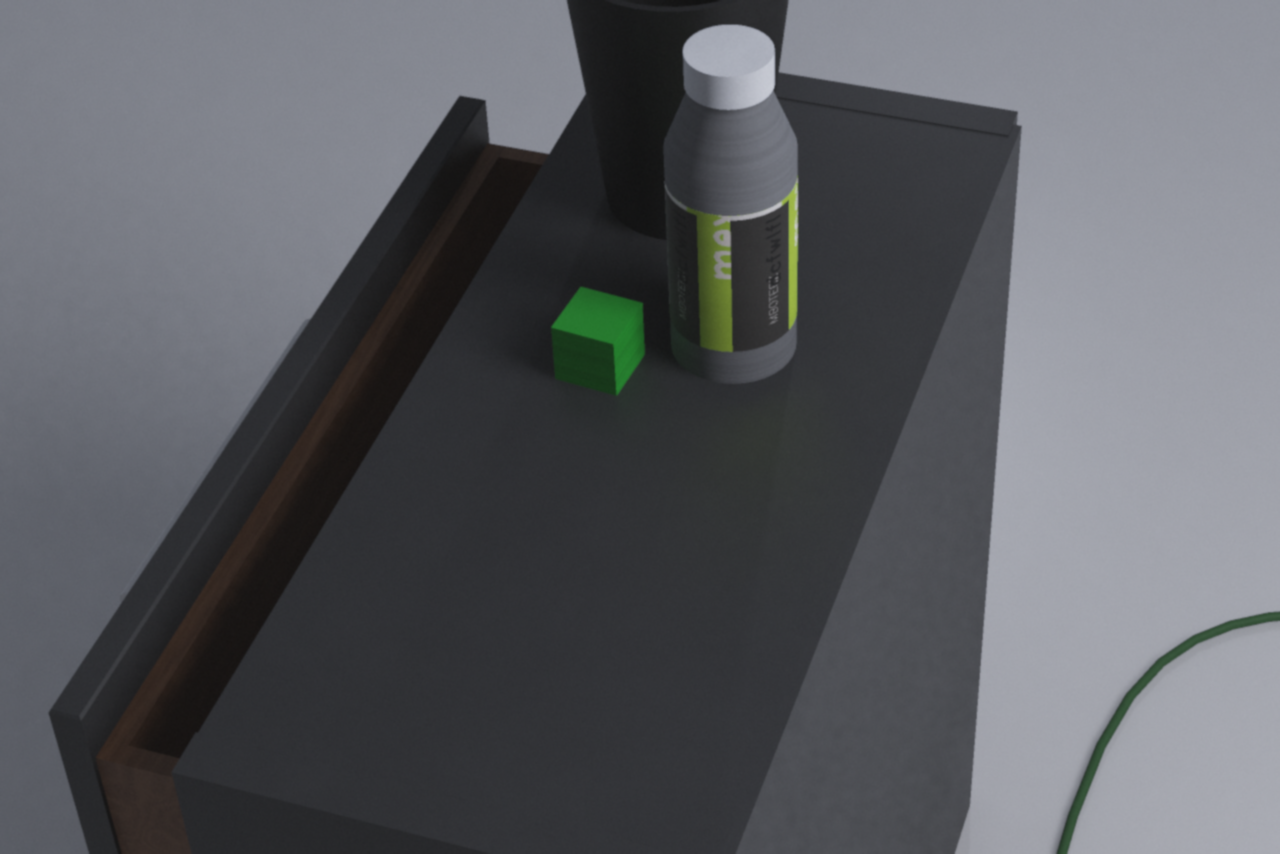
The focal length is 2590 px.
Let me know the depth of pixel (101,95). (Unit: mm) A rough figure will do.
around 1798 millimeters
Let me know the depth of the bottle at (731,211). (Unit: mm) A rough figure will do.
around 866 millimeters
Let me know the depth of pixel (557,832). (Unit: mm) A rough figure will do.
around 772 millimeters
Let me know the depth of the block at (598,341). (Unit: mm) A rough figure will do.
around 901 millimeters
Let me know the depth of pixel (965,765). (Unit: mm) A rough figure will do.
around 1257 millimeters
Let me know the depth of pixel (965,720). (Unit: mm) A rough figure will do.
around 1223 millimeters
